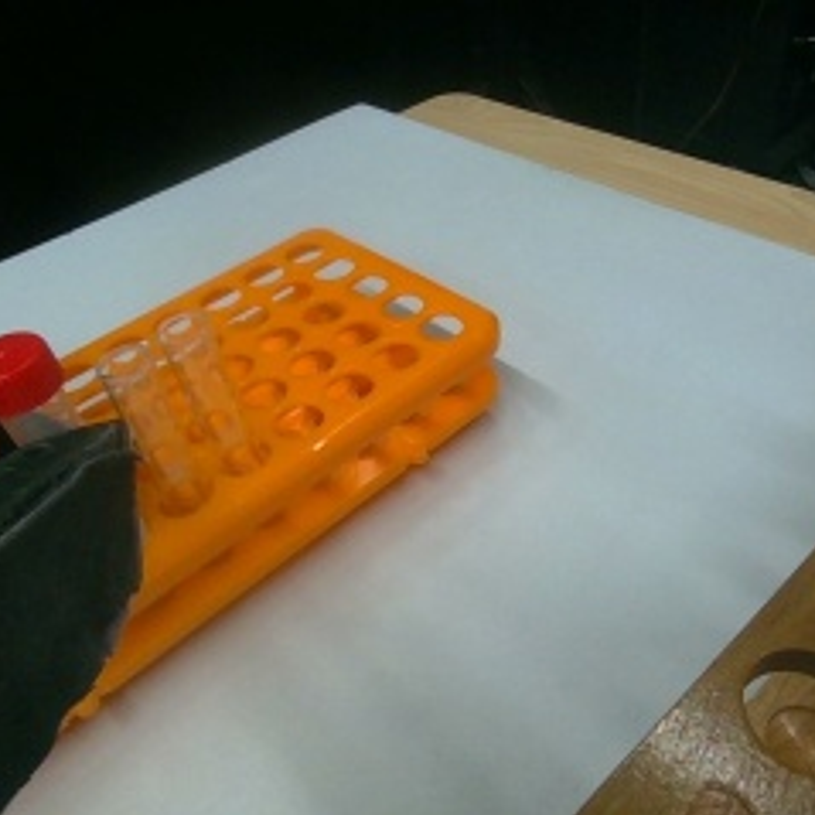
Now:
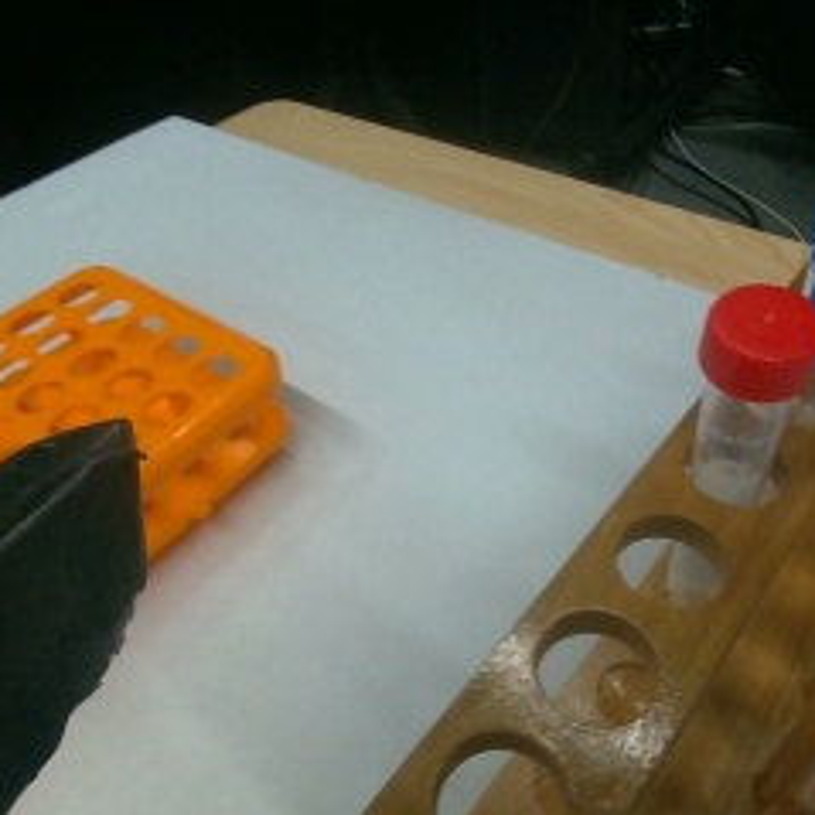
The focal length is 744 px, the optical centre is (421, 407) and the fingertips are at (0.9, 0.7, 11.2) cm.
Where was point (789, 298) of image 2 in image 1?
out of view
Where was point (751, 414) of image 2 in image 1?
out of view
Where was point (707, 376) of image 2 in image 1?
out of view
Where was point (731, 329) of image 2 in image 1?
out of view
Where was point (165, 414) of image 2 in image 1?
[389, 366]
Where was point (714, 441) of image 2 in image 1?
out of view
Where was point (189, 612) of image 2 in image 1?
[402, 550]
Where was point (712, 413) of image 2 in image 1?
out of view
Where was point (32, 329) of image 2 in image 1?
[263, 280]
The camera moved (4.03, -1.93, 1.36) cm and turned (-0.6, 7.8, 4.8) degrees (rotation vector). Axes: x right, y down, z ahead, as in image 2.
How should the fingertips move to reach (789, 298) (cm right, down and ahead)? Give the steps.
Same point in image 1: out of view, so can't triangulate
Depth ≈ 13.6 cm
Right of the camera = (x − centre x) × depth ÷ focal length = (789 − 421) × 13.6 ÷ 744 = 6.7 cm
Down from the camera = (y − centre y) × depth ÷ focal length = (298 − 407) × 13.6 ÷ 744 = -2.0 cm
Offset = (right, down, depth) − fingertips = (6.7, -2.0, 13.6) − (0.9, 0.7, 11.2) = (5.8, -2.7, 2.4) cm
Between the fingers? no
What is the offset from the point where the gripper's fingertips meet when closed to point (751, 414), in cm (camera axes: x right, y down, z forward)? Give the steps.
Same point in image 1: out of view, so can't triangulate
Depth ≈ 13.9 cm
Right of the camera = (x − centre x) × depth ÷ focal length = (751 − 421) × 13.9 ÷ 744 = 6.2 cm
Down from the camera = (y − centre y) × depth ÷ focal length = (414 − 407) × 13.9 ÷ 744 = 0.1 cm
Offset = (right, down, depth) − fingertips = (6.2, 0.1, 13.9) − (0.9, 0.7, 11.2) = (5.3, -0.6, 2.7) cm
Between the fingers? no
